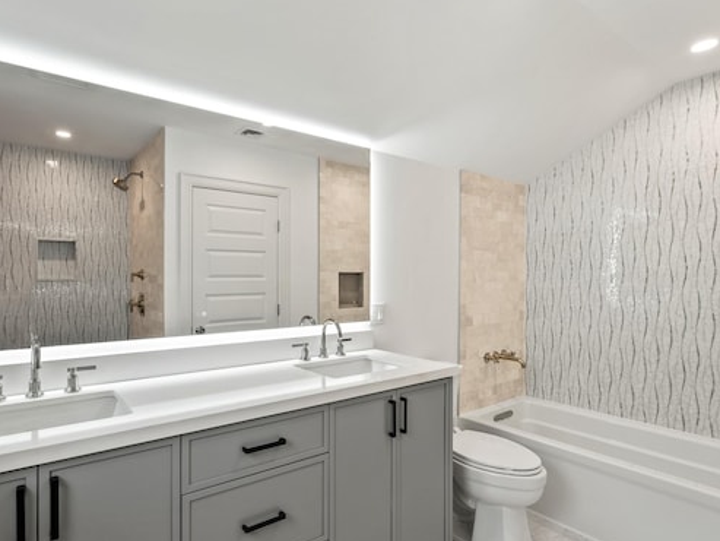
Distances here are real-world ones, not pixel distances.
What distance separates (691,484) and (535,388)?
1.21 meters

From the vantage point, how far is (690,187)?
271cm

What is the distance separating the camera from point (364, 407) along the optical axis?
5.67ft

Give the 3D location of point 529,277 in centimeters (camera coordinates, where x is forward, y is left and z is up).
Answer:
(338, -122, -5)

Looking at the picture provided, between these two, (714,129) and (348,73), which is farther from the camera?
(714,129)

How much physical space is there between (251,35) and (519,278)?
2.47 m

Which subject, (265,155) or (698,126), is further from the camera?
(698,126)

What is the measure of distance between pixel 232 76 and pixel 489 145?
5.34 feet

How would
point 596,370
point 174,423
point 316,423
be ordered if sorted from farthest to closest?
point 596,370
point 316,423
point 174,423

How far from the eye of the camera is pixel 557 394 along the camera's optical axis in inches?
127

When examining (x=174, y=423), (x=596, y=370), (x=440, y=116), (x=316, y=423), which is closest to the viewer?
(x=174, y=423)

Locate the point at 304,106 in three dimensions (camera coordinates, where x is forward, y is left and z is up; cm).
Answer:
(212, 27, 78)

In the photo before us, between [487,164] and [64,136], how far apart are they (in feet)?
7.71

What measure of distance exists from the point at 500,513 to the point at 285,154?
6.68ft

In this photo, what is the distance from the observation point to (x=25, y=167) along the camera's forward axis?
1.56 m

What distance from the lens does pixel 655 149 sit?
2848 millimetres

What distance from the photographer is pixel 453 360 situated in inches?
112

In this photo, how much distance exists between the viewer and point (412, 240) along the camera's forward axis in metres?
2.67

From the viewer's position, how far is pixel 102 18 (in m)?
1.41

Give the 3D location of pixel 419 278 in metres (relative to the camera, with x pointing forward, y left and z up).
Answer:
(2.70, -0.34, -0.05)

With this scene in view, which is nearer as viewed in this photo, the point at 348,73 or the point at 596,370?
the point at 348,73

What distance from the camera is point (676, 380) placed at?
108 inches

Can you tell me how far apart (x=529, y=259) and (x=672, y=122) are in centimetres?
115
